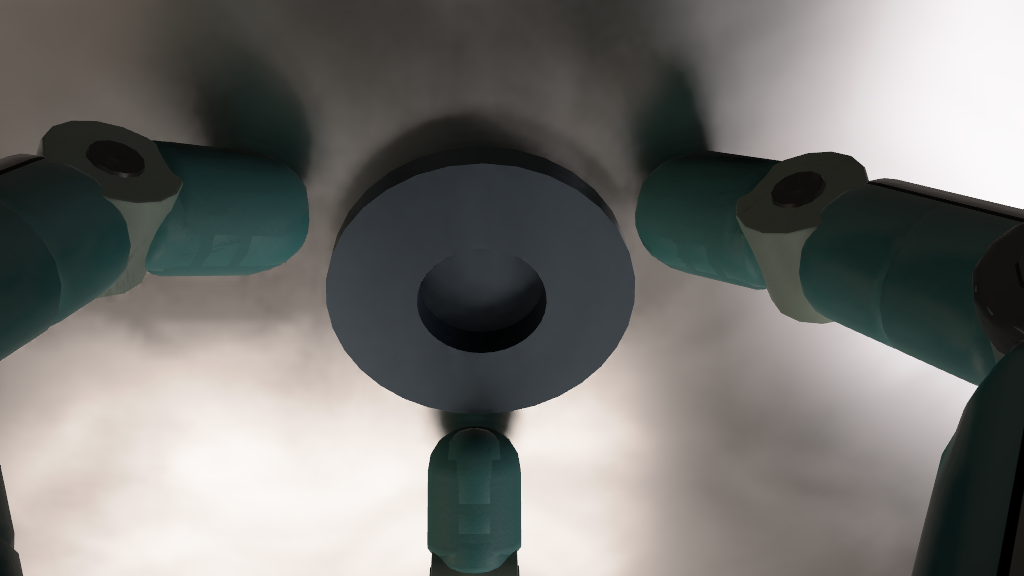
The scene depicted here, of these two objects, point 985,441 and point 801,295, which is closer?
point 985,441

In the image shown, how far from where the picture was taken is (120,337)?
138 mm

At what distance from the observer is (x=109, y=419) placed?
0.149m

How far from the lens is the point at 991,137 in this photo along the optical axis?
123mm

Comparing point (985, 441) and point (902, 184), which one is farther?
point (902, 184)

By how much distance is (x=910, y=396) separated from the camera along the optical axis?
0.156 m

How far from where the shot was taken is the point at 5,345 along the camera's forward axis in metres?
0.077

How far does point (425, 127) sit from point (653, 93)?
1.38 inches

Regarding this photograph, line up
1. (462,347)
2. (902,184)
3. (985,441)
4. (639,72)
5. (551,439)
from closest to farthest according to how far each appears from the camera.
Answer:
(985,441) < (902,184) < (639,72) < (462,347) < (551,439)

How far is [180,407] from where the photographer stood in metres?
0.148

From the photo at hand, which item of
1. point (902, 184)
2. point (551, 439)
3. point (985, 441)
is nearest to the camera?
point (985, 441)

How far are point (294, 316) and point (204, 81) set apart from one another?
4.4 centimetres

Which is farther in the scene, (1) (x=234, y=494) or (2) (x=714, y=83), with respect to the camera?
(1) (x=234, y=494)

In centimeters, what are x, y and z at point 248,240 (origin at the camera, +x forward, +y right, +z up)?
(10.6, -3.7, 0.7)

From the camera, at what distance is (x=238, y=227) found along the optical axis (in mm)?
104

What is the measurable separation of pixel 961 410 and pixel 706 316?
0.208ft

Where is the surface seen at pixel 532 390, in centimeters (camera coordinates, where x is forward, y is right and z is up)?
(14.2, 0.4, -1.9)

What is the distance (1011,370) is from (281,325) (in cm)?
11.1

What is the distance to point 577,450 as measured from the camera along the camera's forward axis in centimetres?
16.1

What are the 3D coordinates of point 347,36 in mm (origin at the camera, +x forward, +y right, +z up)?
(109, -23, 36)

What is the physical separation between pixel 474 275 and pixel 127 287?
0.055 meters

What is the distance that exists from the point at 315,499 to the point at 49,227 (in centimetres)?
10.0

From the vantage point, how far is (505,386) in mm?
141
